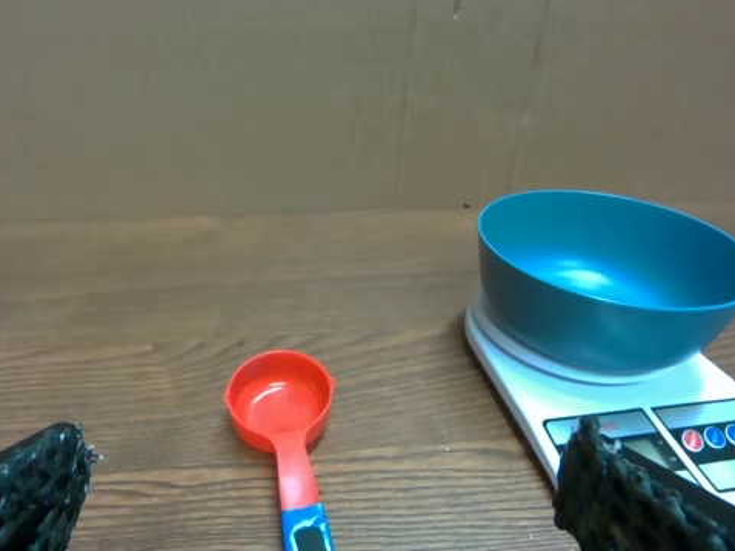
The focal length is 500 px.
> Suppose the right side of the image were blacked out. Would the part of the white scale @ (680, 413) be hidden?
yes
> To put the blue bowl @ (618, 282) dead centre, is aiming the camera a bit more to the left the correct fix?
no
